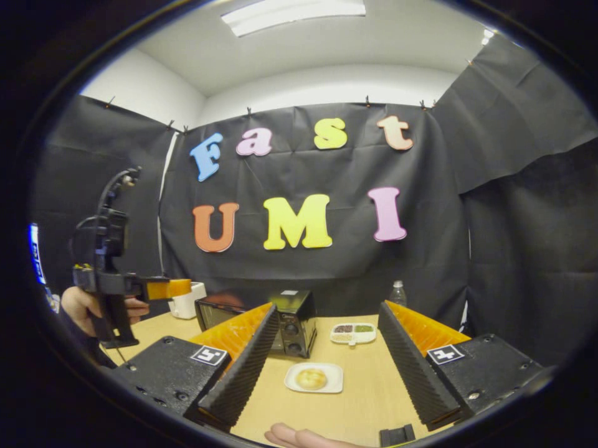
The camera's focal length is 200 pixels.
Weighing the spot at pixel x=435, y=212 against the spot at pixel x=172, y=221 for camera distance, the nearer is the spot at pixel x=435, y=212.
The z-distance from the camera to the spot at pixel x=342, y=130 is 110.8 cm.
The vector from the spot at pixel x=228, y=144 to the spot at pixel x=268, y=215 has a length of 64.9 cm.
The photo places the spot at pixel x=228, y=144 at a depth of 120.0 cm.
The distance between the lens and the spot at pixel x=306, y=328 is 50.9 cm.
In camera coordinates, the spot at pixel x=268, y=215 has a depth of 108.4 cm.
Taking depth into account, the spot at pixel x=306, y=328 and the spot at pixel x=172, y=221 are 111.2 cm apart.
